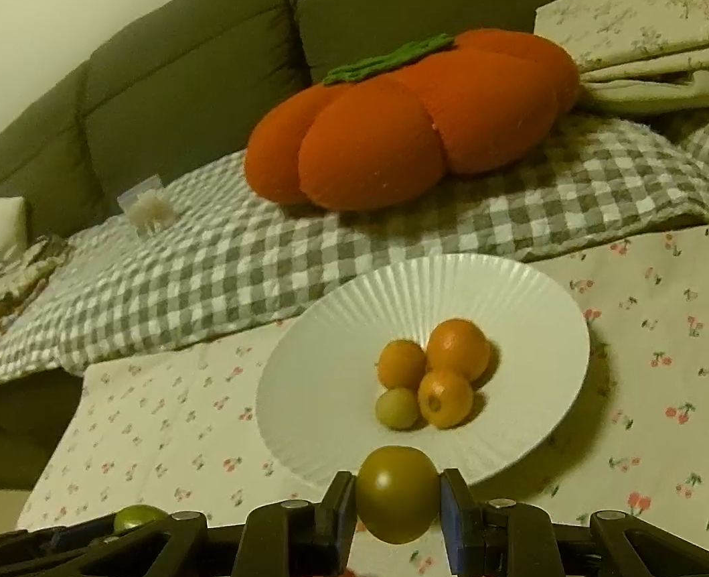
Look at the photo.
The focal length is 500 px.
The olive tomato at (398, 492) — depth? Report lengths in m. The olive tomato at (398, 492) sits about 0.12 m away.
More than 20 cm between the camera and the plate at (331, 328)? yes
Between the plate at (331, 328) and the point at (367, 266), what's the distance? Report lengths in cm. About 9 cm, straight-line.
